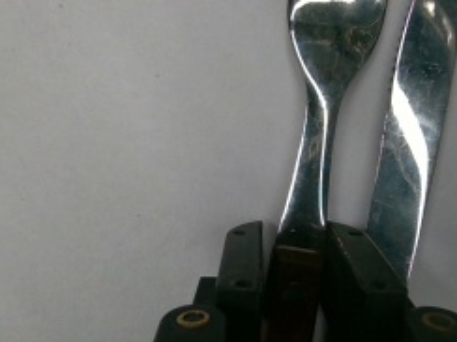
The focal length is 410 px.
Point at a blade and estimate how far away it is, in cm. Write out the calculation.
Location: (429, 34)
Edges: (384, 132), (440, 142)
Apparent size = sqrt((440 - 384)**2 + (142 - 132)**2) = 57 px
Real size ~ 1.4 cm
Distance from the camera = focal length * real size / apparent size = 410 * 1.4 / 57 = 10.1 cm
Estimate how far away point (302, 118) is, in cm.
10.2
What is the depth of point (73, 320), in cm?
10.9
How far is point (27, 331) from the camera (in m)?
0.109
